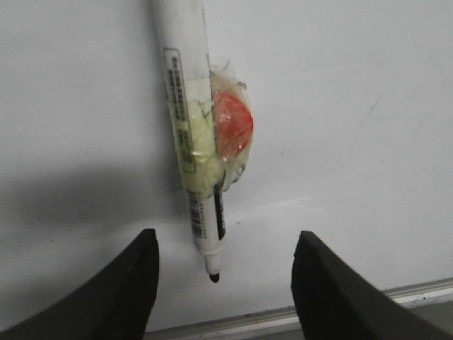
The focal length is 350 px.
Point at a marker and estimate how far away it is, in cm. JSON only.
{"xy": [180, 19], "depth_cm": 10.8}
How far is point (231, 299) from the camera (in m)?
0.204
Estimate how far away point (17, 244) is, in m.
0.163
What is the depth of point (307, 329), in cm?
10.0
